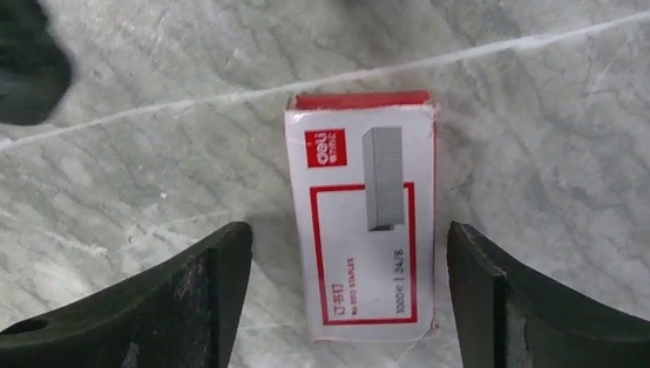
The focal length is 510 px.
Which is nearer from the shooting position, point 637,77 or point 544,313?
point 544,313

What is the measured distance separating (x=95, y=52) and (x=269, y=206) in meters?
0.062

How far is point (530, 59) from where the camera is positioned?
0.129 m

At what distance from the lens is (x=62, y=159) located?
0.152 meters

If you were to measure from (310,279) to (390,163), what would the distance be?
0.041 m

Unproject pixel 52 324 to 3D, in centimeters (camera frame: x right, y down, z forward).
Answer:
(-4.1, 2.1, 8.1)

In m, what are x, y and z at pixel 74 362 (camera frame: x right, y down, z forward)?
(-0.031, 0.022, 0.065)

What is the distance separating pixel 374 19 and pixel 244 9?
0.034 meters

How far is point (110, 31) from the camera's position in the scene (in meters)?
0.137

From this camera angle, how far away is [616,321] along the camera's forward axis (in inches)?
2.74

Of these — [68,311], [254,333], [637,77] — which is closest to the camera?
[68,311]

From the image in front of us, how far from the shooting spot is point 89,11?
0.135m

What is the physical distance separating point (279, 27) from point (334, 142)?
0.034 m

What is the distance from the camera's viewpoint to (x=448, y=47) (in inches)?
5.13

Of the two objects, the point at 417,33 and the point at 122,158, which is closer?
the point at 417,33

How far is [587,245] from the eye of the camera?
0.487 feet

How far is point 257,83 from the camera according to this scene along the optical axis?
13.9 centimetres

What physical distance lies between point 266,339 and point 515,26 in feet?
0.402

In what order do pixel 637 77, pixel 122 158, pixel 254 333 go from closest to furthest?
1. pixel 637 77
2. pixel 122 158
3. pixel 254 333

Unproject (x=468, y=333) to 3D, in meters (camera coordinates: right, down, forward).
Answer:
(0.033, 0.034, 0.115)

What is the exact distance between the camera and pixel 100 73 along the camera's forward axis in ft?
0.464

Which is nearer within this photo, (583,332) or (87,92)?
(583,332)

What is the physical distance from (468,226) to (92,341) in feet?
0.316
